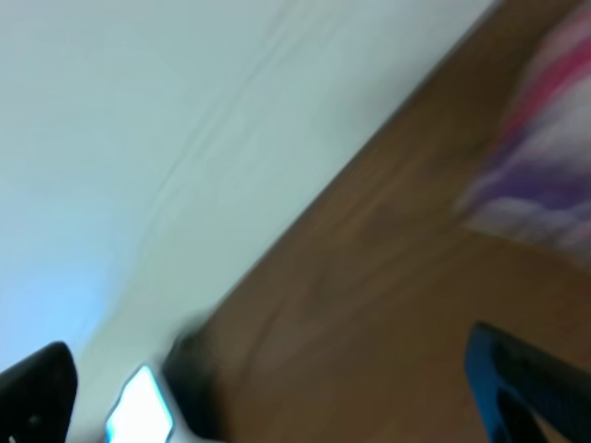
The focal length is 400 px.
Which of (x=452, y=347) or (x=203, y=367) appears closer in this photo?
(x=452, y=347)

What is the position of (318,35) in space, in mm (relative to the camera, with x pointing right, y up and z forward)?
(17, 141, 303)

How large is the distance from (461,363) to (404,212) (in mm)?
126

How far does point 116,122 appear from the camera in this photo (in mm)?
295

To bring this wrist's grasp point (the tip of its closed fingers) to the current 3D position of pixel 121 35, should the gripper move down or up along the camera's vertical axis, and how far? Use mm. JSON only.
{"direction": "up", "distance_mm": 158}

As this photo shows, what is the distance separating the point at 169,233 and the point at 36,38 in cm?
21.1

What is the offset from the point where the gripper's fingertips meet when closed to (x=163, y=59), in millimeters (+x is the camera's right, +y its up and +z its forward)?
(-85, 149, 180)

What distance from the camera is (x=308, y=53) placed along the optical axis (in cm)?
31.1

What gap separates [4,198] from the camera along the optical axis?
0.308 m

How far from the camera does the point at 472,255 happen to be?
303 mm

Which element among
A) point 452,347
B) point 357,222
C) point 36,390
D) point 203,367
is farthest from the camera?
point 203,367

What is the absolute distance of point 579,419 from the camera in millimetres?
67

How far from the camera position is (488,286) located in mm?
291

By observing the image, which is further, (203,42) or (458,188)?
(458,188)

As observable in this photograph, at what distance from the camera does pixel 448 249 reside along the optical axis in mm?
317

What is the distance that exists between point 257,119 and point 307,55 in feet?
0.213

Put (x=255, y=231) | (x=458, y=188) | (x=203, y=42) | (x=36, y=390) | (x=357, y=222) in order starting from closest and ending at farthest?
(x=36, y=390) → (x=203, y=42) → (x=458, y=188) → (x=357, y=222) → (x=255, y=231)

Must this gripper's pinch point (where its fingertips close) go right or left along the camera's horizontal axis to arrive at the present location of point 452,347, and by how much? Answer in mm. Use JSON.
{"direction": "right", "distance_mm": 120}

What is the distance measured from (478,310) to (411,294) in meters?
0.051

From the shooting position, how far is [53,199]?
32.5 centimetres

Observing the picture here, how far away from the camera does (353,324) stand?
0.359m

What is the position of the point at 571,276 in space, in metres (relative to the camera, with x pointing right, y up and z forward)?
(0.168, -0.033, 0.259)

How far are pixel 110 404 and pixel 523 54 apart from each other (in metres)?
0.731

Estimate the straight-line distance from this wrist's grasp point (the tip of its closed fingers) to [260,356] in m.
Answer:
0.355

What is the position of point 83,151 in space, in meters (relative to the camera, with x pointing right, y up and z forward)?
(-0.169, 0.055, 0.303)

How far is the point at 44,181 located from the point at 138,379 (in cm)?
24.7
